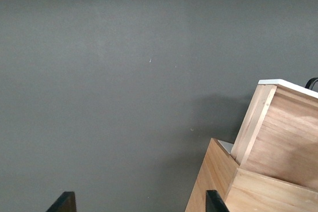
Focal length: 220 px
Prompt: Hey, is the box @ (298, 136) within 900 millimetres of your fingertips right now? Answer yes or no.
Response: yes

